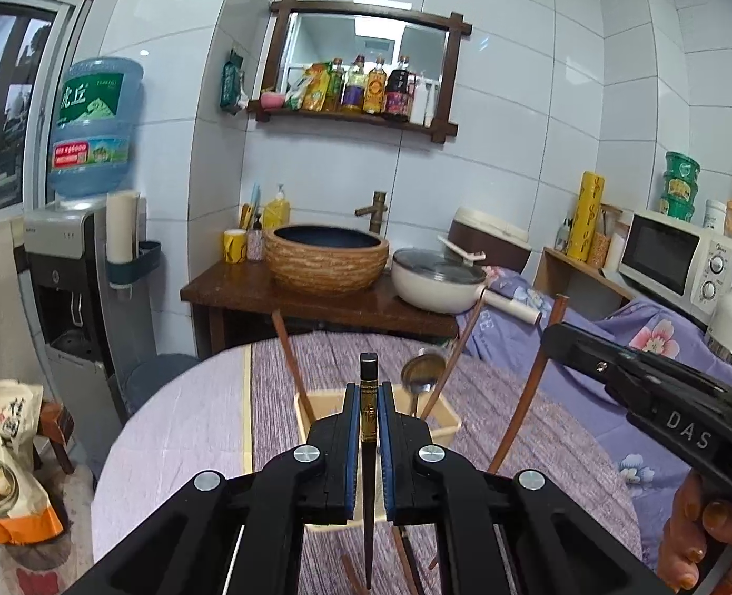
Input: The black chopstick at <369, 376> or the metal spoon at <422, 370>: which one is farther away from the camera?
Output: The metal spoon.
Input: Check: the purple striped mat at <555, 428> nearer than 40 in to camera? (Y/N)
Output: Y.
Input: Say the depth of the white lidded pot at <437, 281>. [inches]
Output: About 32.4 in.
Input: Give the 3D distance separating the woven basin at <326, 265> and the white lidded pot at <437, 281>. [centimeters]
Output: About 28.9 cm.
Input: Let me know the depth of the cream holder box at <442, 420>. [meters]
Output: About 0.291 m.
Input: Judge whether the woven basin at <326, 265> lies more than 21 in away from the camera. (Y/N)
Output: Y.
